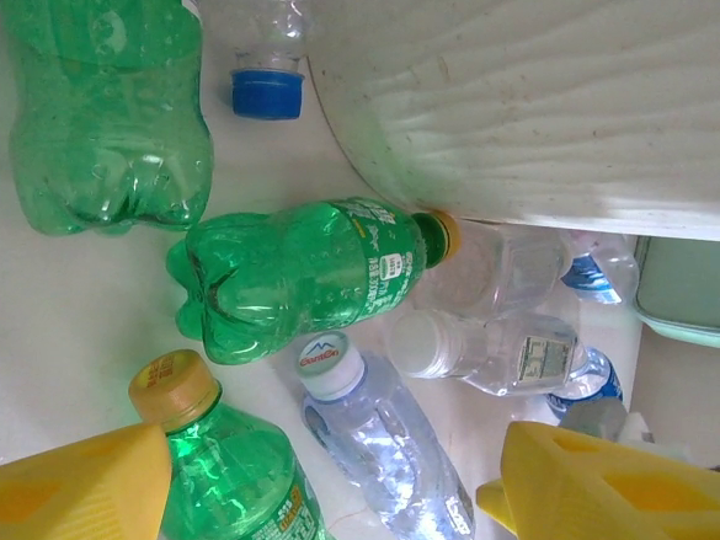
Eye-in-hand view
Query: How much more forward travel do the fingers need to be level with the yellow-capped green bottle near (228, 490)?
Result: 5.8cm.
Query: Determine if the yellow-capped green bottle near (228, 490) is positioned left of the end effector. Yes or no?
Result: Yes.
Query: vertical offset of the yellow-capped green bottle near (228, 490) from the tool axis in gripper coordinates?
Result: Down by 8.3cm.
